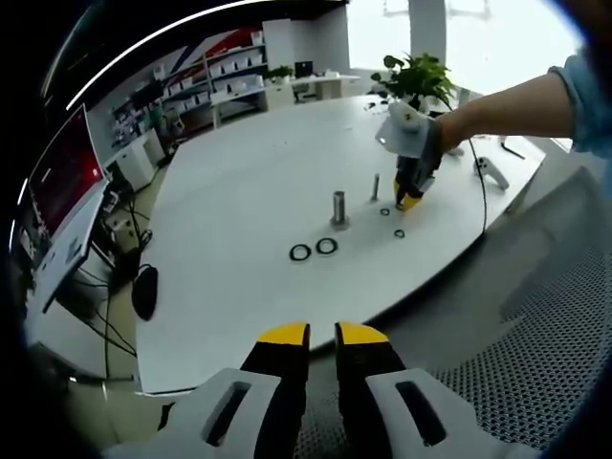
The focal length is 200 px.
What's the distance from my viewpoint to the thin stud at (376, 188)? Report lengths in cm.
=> 38.0 cm.
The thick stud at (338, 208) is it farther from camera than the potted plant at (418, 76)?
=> No.
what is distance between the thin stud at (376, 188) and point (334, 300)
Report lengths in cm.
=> 23.1 cm.
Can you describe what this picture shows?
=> A gripper with yellow-tipped fingers faces a white table holding two upright metal studs and some dark rings, while a person's arm reaches in from the right with another yellow-tipped device, in a room with shelves, desks and plants.
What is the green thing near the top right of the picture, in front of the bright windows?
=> It is a leafy green plant.
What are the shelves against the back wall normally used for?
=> They are used for storing and displaying things.
